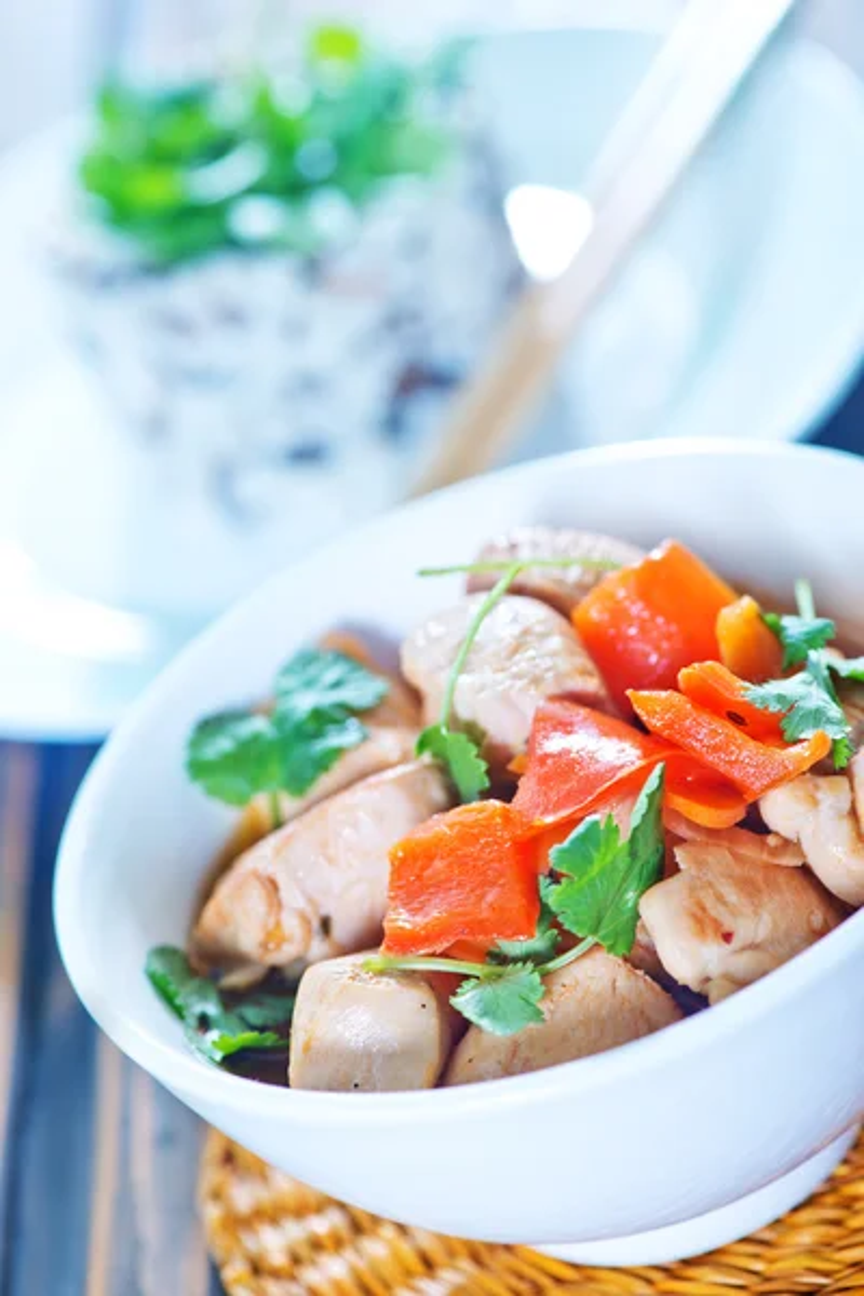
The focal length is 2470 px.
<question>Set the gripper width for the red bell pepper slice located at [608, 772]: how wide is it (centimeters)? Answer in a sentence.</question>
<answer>The true width of the red bell pepper slice located at [608, 772] is 1.9 centimeters.</answer>
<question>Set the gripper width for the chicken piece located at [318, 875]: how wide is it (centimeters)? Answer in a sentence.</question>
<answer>The true width of the chicken piece located at [318, 875] is 2.3 centimeters.</answer>
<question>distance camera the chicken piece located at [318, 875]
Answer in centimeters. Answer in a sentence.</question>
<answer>The chicken piece located at [318, 875] has a depth from the camera of 39.6 centimeters.</answer>
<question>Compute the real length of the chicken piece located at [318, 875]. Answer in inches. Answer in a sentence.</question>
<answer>The object referred to as the chicken piece located at [318, 875] is roughly 1.9 inches long.</answer>
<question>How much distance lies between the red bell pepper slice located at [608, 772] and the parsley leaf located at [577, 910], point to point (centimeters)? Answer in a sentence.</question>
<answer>A string stretched from the red bell pepper slice located at [608, 772] to the parsley leaf located at [577, 910] would measure 2.7 centimeters.</answer>
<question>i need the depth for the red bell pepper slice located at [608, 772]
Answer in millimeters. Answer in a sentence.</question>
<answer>Measured from the camera, the red bell pepper slice located at [608, 772] is 363 millimeters away.</answer>
